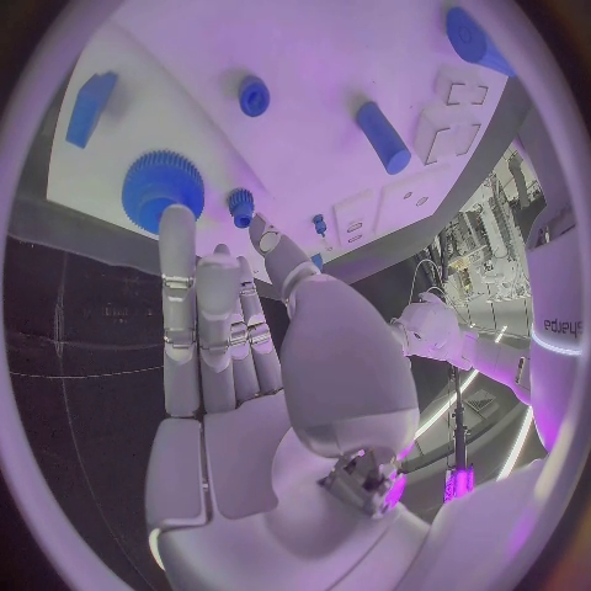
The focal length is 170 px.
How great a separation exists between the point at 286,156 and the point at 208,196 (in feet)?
0.22

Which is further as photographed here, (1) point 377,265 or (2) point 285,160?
(1) point 377,265

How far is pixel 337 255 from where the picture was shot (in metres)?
0.33

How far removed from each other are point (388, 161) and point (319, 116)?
0.147 feet

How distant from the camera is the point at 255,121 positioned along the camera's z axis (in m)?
0.07

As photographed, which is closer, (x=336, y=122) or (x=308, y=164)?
(x=336, y=122)

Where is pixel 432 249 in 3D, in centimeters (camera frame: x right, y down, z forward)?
(70.6, -18.4, 63.2)

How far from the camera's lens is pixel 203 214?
0.13 meters

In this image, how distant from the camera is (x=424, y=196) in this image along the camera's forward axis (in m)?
0.19

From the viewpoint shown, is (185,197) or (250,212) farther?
(250,212)

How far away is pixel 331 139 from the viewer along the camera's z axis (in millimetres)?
91

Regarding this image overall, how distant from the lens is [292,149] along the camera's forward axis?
92mm

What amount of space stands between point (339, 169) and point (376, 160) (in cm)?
5.1

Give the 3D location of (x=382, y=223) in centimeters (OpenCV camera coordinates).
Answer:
(15.1, -9.5, 23.9)

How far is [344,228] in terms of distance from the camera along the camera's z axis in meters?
0.22

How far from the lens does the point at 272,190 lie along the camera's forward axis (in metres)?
0.12

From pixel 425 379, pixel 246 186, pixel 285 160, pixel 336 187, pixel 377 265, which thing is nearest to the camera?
pixel 285 160

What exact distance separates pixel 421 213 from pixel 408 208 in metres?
0.07

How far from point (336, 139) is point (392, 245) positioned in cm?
37.3

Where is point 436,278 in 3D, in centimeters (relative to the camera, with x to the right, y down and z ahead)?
(69.8, -6.4, 61.0)

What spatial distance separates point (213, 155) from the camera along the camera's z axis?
0.292 feet

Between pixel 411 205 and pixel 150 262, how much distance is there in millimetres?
370

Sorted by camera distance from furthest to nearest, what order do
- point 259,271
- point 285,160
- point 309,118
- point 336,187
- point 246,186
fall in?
1. point 259,271
2. point 336,187
3. point 246,186
4. point 285,160
5. point 309,118
